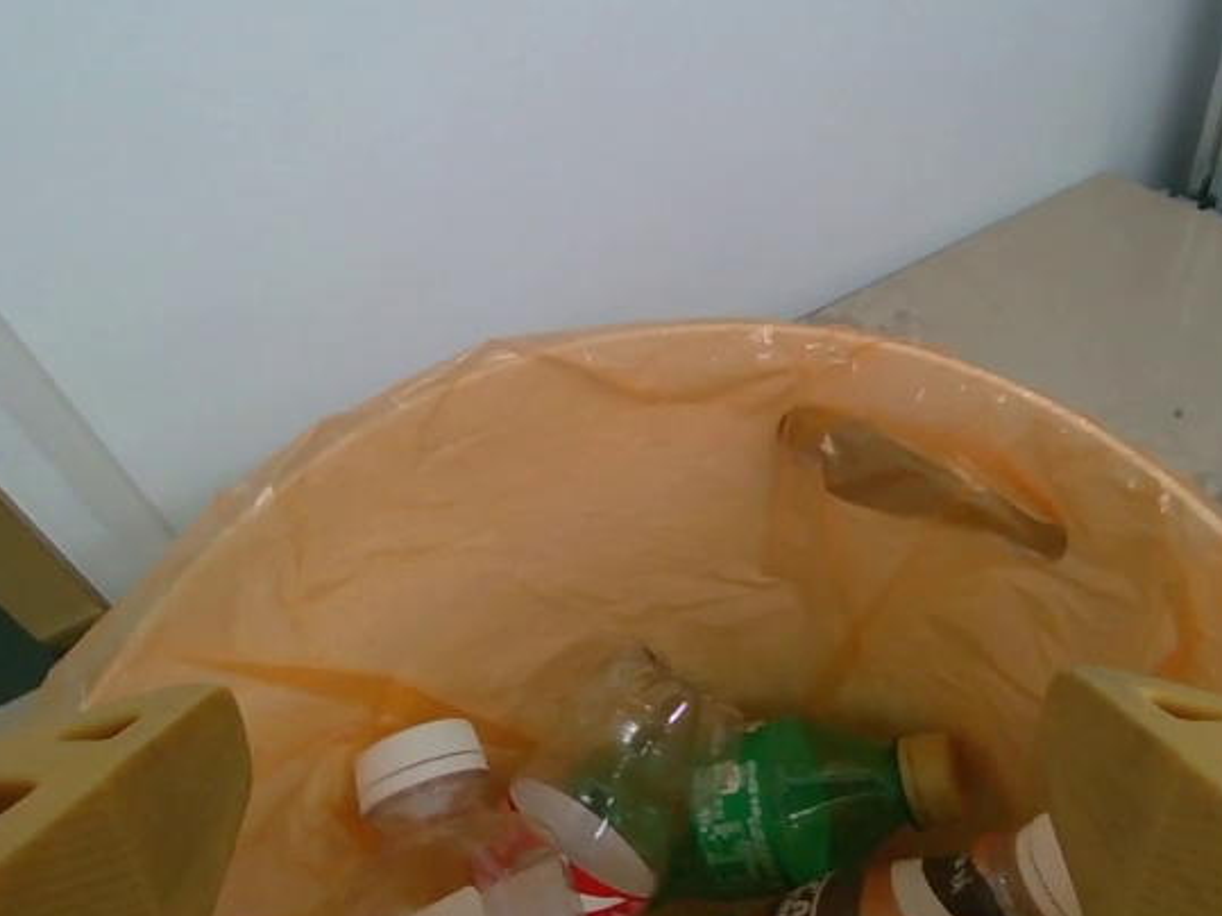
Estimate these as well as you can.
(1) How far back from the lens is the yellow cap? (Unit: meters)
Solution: 0.304 m.
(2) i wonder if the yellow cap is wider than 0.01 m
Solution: Yes.
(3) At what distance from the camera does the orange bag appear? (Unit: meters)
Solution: 0.298 m.
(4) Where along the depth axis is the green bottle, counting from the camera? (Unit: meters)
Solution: 0.313 m.
